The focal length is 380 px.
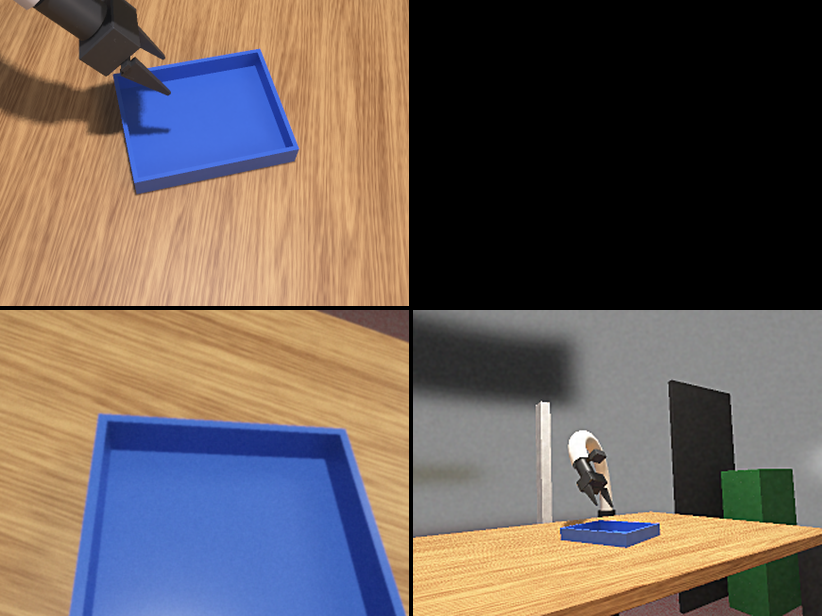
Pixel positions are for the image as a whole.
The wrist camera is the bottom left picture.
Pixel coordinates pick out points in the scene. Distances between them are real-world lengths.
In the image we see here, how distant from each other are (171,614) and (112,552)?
0.052 metres

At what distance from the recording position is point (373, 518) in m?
0.232

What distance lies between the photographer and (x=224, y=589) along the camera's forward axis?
22.5 centimetres

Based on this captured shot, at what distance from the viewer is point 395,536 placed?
0.871 ft

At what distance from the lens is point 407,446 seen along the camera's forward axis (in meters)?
0.322

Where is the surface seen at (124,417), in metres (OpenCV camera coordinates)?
(-0.052, -0.030, 0.258)

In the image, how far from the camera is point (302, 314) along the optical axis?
1.394ft

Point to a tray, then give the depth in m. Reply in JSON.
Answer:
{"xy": [233, 565], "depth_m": 0.235}

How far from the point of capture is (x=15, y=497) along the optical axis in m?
0.251

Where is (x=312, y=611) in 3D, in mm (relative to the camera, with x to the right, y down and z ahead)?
(66, 90, 223)

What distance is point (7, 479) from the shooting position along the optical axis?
0.258 metres

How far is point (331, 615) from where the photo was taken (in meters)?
0.222

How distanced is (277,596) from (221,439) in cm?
11.4

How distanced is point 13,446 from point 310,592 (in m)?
0.222
